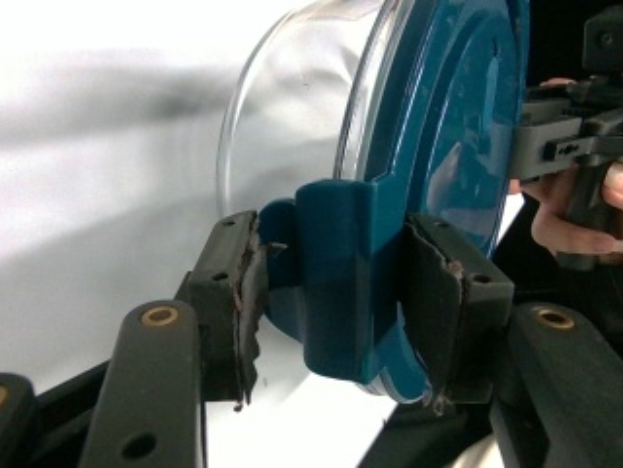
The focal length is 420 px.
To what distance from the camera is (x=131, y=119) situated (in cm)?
17.7

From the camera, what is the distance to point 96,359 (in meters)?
0.137

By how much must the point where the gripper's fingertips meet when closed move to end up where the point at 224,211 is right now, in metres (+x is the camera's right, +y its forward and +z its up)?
(-0.044, 0.078, 0.018)

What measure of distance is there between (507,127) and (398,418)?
0.165 metres

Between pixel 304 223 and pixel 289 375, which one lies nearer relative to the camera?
pixel 304 223

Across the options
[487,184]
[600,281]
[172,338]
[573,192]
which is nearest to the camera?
[172,338]

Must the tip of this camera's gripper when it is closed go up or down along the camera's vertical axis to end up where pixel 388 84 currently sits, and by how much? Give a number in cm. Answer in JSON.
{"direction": "up", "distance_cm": 4.2}

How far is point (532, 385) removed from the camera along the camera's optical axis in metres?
0.059

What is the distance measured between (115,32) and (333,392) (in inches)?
7.75

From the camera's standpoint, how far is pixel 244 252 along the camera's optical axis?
87 mm

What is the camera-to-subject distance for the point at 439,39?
0.102 meters

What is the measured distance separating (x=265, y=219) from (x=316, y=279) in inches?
0.88

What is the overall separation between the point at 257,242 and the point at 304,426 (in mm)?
123

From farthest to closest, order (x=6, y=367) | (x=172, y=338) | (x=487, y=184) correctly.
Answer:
1. (x=487, y=184)
2. (x=6, y=367)
3. (x=172, y=338)

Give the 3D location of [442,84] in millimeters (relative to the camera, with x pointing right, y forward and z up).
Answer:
(35, 115, 40)

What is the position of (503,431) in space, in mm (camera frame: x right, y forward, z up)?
(31, 69, -32)

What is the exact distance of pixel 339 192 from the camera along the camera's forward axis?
0.093 metres

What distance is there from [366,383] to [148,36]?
0.187 metres

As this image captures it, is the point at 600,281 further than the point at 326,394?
Yes

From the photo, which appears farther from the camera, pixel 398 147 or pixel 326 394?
pixel 326 394

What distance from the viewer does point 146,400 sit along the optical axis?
2.03 inches

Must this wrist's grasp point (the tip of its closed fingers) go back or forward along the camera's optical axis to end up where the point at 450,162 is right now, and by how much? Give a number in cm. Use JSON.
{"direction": "forward", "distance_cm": 4.9}

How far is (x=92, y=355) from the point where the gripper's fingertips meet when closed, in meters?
0.087

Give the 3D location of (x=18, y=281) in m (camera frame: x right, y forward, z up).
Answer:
(-0.092, 0.128, -0.015)

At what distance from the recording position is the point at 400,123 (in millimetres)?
96

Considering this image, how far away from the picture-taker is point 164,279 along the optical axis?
0.164 metres
